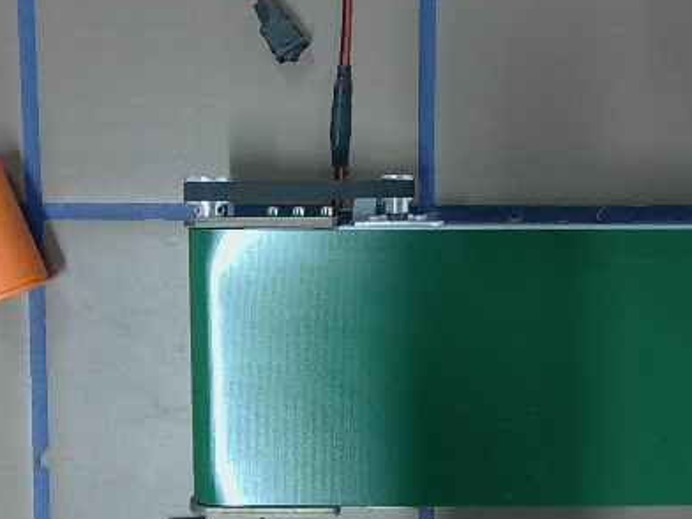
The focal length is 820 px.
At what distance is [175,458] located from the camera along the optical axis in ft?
1.706

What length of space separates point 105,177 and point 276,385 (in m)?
0.174

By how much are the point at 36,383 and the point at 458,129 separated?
0.304 m

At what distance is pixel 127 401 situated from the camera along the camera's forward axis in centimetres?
51.8

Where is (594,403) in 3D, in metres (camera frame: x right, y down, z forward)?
(0.130, 0.076, 0.425)

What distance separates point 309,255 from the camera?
0.429 m

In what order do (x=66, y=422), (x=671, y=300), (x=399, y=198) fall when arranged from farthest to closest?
(x=66, y=422), (x=399, y=198), (x=671, y=300)

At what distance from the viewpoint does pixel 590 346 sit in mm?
423

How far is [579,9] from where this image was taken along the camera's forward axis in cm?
47.7

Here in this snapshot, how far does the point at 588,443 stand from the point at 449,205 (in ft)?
0.523

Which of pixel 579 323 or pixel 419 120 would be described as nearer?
pixel 579 323

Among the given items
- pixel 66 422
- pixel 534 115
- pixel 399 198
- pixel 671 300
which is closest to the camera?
pixel 671 300

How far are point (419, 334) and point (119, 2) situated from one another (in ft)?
0.876

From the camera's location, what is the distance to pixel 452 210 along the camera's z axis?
493mm

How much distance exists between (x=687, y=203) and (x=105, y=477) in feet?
1.302

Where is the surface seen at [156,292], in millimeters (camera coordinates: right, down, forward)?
(-116, 20, 511)

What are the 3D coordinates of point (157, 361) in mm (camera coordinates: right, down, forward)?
(-116, 63, 515)

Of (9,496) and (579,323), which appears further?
(9,496)

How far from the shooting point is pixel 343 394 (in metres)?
0.434

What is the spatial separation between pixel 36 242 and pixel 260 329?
6.76 inches

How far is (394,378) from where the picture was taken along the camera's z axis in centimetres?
43.1

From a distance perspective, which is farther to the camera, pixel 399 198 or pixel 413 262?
pixel 399 198

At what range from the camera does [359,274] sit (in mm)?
428
